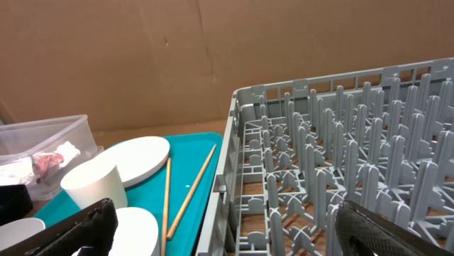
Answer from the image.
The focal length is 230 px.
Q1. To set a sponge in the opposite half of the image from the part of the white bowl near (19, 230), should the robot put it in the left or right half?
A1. right

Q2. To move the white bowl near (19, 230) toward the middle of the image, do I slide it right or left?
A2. right

